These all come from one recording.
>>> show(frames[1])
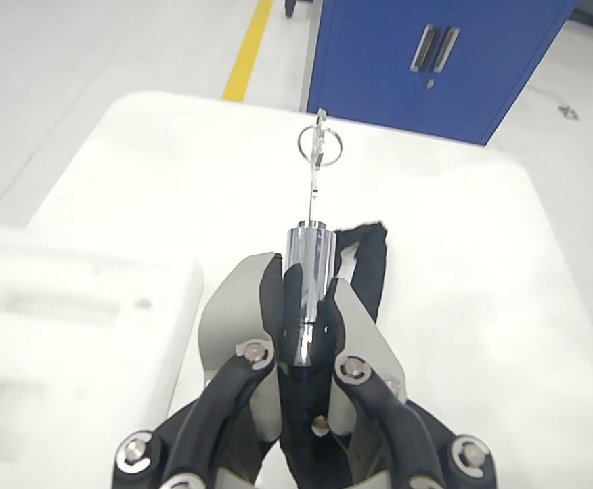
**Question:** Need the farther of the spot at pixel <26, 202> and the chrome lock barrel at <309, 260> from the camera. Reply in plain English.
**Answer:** The spot at pixel <26, 202> is deeper.

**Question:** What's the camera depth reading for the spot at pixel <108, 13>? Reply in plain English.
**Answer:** Looks like 2.01 meters.

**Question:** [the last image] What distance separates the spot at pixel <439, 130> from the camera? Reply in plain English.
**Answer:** Approximately 1.08 meters.

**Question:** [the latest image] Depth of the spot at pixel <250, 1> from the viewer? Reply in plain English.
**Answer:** Looks like 2.35 meters.

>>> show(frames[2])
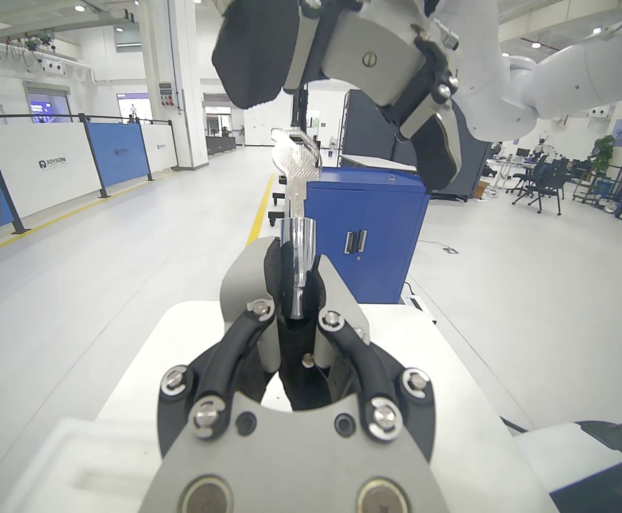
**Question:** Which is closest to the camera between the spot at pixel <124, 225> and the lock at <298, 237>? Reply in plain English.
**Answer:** Looks like the lock at <298, 237>.

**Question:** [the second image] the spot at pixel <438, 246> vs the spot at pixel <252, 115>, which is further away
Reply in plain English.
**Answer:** the spot at pixel <252, 115>

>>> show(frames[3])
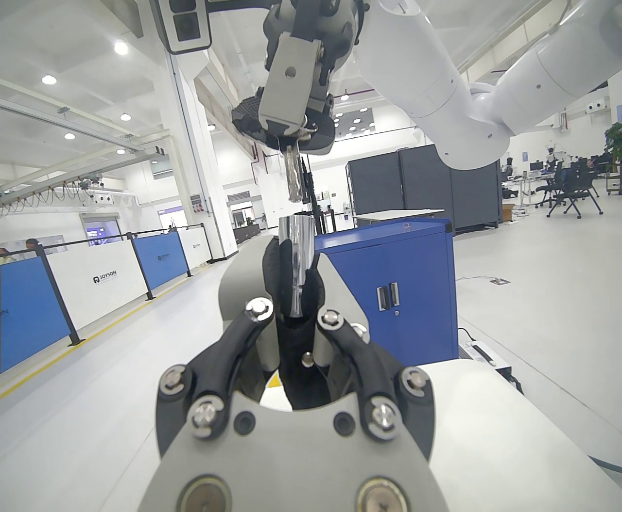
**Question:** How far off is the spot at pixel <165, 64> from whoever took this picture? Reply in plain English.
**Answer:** It's about 4.25 meters away.

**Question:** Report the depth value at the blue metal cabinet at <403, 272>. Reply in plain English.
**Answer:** Close to 1.00 meters.

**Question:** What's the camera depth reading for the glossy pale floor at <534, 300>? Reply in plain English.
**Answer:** 1.66 meters from the camera.

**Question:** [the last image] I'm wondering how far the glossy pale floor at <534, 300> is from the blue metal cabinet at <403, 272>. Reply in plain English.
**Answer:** The distance is about 1.53 meters.

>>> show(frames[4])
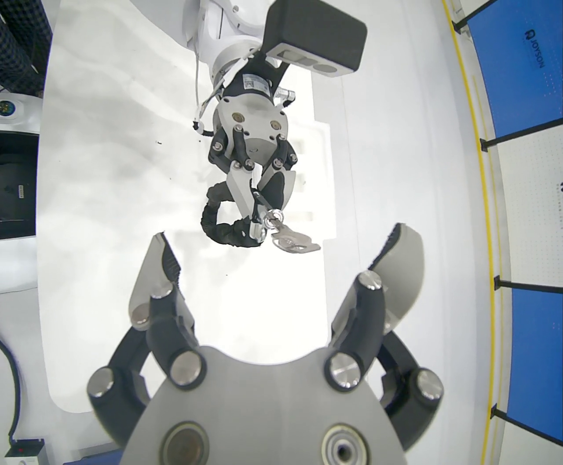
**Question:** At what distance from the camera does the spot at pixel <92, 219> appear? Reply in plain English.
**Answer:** Estimated at 0.38 meters.

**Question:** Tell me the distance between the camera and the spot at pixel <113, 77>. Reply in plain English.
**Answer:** It's 0.41 meters away.

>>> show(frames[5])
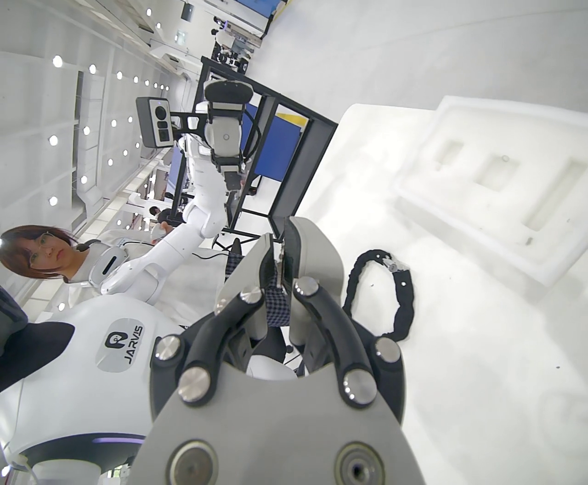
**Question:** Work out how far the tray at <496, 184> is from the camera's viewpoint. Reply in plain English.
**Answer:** It's about 0.31 meters away.

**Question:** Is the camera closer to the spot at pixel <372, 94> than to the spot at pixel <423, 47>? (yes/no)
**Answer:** No

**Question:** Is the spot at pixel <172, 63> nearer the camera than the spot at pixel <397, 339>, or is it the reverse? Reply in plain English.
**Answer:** The nearer one is the spot at pixel <397, 339>.

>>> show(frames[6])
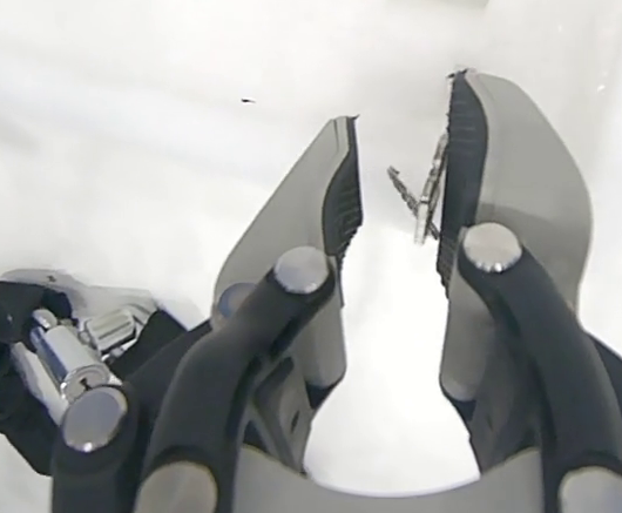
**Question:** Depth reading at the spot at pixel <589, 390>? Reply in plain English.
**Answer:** 0.07 meters.

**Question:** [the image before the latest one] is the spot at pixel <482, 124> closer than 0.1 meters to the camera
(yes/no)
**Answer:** No

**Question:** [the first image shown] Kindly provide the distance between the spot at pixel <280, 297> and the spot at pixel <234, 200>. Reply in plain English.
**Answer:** Around 0.28 meters, point to point.

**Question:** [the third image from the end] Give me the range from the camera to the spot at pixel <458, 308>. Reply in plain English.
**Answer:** It's 1.74 meters away.

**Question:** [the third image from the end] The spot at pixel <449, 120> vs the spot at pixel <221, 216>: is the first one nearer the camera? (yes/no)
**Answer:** No

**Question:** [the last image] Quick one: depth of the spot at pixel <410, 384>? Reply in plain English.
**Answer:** 0.25 meters.

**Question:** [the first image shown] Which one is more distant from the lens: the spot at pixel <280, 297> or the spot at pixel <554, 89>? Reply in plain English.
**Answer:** The spot at pixel <554, 89> is farther.

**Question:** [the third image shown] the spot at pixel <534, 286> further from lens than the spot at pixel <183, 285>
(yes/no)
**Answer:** No

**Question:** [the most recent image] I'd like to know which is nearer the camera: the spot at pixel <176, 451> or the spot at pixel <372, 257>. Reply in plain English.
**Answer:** Pretty sure it's the spot at pixel <176, 451>.

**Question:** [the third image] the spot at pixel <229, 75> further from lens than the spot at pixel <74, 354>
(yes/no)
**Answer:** Yes

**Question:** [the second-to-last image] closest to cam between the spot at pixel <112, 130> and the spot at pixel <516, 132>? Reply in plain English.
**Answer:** Looks like the spot at pixel <516, 132>.

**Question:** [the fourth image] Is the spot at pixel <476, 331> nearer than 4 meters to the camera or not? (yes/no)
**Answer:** Yes

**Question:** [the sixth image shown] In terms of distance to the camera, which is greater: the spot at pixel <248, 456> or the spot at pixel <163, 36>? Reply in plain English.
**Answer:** That would be the spot at pixel <163, 36>.

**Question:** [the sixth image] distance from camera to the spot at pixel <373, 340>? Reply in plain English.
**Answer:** Roughly 0.24 meters from the viewpoint.

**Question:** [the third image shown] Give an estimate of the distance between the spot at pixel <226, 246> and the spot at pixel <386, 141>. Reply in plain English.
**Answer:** I'd say 5.25 meters.

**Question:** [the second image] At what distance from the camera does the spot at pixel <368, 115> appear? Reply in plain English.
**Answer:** The camera is 3.50 meters from the spot at pixel <368, 115>.

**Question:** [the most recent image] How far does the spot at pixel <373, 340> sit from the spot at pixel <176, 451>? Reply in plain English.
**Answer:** Approximately 0.17 meters.

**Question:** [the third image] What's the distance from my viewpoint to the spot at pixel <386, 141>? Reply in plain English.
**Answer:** That's 6.32 meters.

